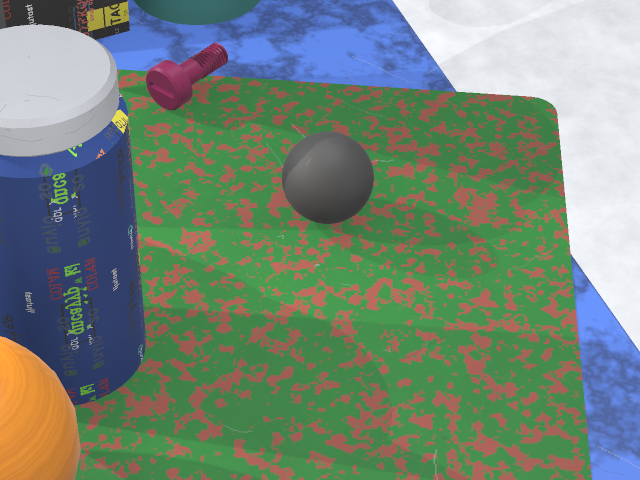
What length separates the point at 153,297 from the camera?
22.22 inches

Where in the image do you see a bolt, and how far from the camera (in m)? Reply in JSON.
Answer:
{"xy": [181, 78], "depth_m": 0.646}

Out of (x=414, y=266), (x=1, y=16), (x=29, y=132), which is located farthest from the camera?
(x=1, y=16)

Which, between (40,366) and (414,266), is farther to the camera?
(414,266)

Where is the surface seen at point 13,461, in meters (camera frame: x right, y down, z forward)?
(-0.095, 0.069, 0.427)

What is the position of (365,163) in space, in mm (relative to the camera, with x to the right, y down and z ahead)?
(19, -32, 583)

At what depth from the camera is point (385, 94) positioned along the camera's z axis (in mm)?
674

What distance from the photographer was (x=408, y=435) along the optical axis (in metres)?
0.51

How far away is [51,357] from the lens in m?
0.49

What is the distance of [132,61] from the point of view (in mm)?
689

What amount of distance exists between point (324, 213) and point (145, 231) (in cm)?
7.9

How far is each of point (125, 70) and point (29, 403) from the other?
0.28 metres

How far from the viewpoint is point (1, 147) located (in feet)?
1.42

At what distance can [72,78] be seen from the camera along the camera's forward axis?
0.44 m

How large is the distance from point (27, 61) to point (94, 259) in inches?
2.78

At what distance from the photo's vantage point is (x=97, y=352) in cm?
49.9

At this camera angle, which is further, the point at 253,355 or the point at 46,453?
the point at 253,355

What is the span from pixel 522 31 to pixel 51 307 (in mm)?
1422
